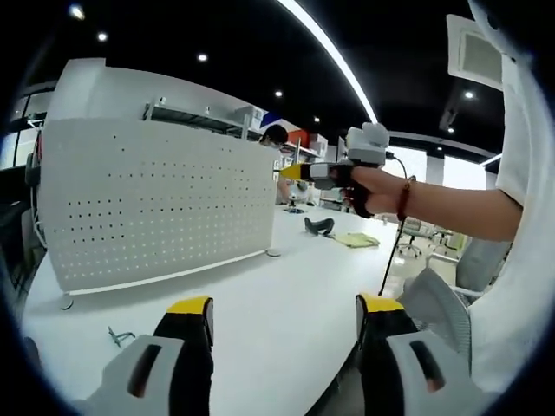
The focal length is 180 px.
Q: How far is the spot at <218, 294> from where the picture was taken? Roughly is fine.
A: about 38 cm
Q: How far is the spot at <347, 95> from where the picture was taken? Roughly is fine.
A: about 312 cm
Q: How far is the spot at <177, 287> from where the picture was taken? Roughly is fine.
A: about 36 cm
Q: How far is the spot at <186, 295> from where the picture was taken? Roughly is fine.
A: about 35 cm
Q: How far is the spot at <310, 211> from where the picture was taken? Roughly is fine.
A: about 182 cm
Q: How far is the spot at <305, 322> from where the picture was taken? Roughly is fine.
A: about 32 cm
